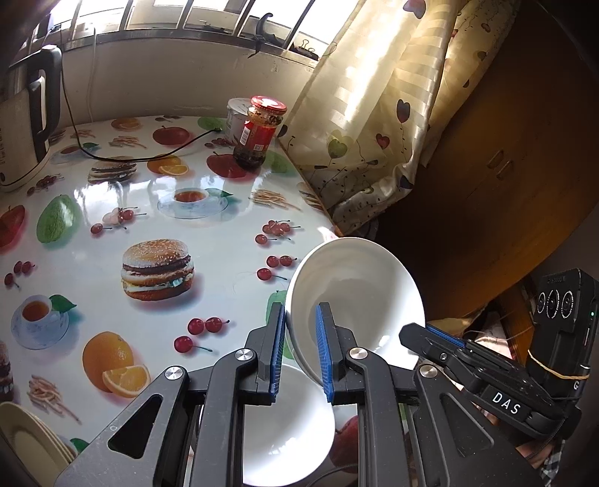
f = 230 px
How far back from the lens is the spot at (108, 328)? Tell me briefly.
Close to 17.2cm.
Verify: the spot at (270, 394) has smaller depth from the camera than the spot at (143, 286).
Yes
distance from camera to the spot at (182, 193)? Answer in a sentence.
It's roughly 31.8cm from the lens.
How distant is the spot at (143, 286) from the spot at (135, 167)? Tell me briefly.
Looks like 22.6cm.
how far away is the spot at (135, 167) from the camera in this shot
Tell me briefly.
30.3cm.
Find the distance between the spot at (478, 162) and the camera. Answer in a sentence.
It's roughly 64.1cm from the lens.
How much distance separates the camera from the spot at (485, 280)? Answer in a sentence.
That's 70.2cm.
